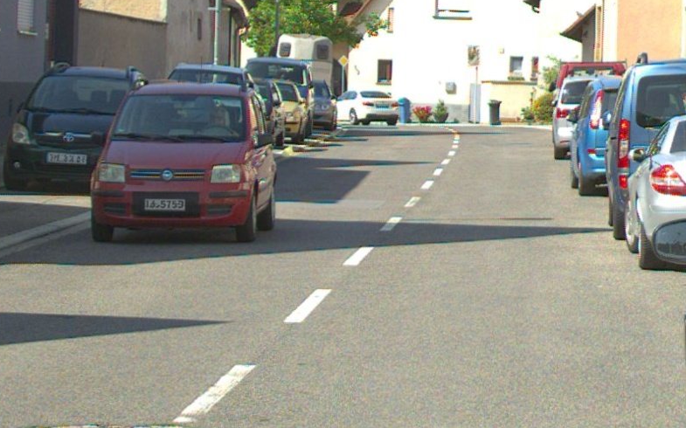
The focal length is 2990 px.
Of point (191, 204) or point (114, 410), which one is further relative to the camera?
point (191, 204)

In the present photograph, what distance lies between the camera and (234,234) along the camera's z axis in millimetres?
29586

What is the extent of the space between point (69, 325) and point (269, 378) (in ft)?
11.9

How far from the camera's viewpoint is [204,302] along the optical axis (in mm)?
20715

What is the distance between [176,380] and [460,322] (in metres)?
4.23

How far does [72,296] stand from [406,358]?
517 centimetres

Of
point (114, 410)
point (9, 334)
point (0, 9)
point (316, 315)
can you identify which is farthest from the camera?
point (0, 9)

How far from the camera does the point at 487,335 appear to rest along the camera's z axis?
18348mm

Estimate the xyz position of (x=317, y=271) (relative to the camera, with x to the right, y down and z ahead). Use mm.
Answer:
(-206, 460, 24318)

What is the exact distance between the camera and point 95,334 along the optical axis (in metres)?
18.5

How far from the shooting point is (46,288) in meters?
22.3

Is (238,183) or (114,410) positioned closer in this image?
(114,410)

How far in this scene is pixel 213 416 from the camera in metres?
13.8

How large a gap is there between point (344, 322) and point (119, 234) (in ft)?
34.8

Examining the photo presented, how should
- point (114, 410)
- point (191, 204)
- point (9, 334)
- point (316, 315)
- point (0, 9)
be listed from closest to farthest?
point (114, 410)
point (9, 334)
point (316, 315)
point (191, 204)
point (0, 9)

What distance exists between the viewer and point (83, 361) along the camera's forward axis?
1672cm

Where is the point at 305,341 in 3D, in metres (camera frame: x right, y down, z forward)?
(-0.22, 0.75, 17.91)

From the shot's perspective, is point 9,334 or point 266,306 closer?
point 9,334

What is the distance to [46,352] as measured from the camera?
1727 cm

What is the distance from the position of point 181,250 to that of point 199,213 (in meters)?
1.95

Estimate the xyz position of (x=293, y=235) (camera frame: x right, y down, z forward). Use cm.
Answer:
(-49, 21, 2969)

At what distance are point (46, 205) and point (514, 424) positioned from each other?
2023cm

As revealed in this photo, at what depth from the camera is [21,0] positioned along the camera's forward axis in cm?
5132
